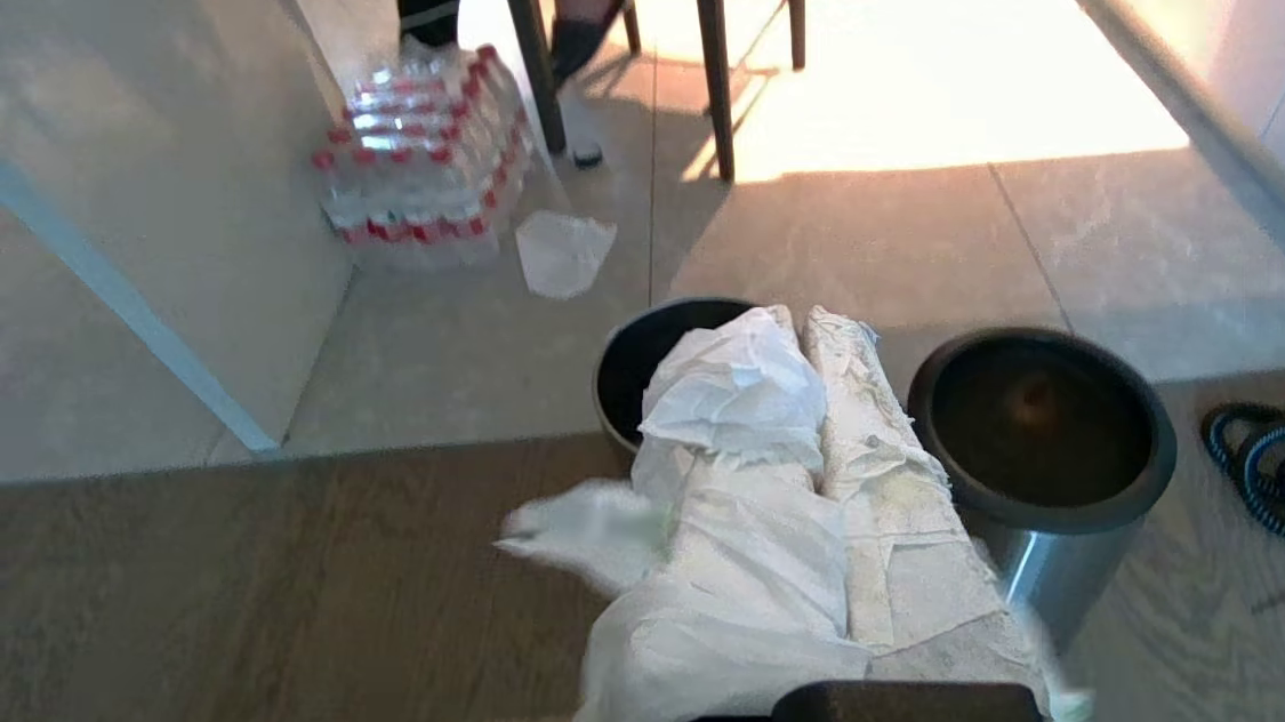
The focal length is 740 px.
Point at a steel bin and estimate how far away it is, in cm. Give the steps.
Position in the image: (624, 361)
Edge pixels: (600, 419), (700, 297)
Size in the image = sqrt((700 - 600)^2 + (419 - 297)^2) = 158 px
True size: about 15.4 cm
Depth = focal length * true size / size in the image = 740 * 15.4 / 158 = 72.1 cm
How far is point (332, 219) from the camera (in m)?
1.16
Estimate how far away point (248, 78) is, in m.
1.00
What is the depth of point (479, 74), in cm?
124.1
